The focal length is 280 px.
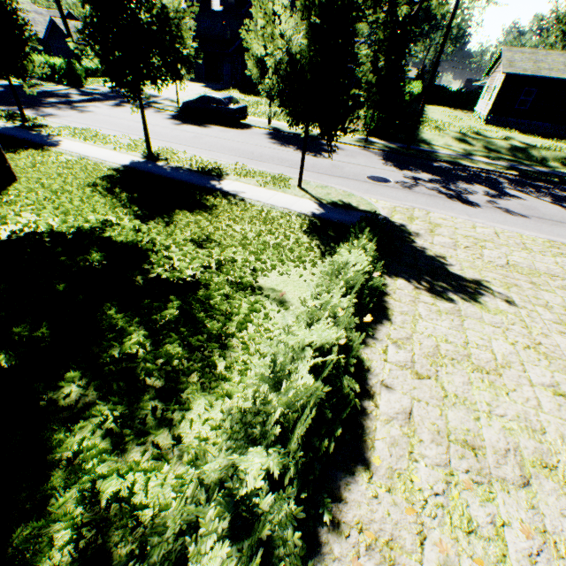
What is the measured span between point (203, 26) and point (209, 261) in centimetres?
4320

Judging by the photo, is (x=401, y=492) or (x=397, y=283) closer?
(x=401, y=492)

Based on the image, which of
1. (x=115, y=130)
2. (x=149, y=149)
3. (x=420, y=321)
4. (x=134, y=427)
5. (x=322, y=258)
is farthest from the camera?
(x=115, y=130)

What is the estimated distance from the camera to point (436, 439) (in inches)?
118

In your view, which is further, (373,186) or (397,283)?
(373,186)

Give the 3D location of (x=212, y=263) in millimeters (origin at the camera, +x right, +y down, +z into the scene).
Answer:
(-1299, -351, 5230)

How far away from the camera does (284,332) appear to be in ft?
12.0

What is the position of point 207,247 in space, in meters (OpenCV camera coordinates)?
(-1.54, -0.73, 5.78)

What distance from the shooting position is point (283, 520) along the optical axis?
1.83 meters

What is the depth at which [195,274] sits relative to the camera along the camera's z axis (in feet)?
15.3

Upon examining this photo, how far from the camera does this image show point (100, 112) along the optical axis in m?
18.8

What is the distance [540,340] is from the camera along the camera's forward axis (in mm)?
4809

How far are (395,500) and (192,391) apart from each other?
6.91 feet

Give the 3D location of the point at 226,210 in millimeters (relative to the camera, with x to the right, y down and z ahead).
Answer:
(-1600, -2079, 8062)

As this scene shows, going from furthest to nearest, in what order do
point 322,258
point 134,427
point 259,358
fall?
point 322,258, point 259,358, point 134,427

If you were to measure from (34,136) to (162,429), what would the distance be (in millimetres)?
16110

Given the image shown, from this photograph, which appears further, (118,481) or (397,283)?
(397,283)

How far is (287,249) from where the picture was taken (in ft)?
20.7

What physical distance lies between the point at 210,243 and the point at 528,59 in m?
38.5

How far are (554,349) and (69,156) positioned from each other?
1534 cm

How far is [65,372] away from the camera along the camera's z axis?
2.76 metres

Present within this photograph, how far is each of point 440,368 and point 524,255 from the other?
6.34 m

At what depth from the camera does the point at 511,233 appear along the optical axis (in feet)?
29.6
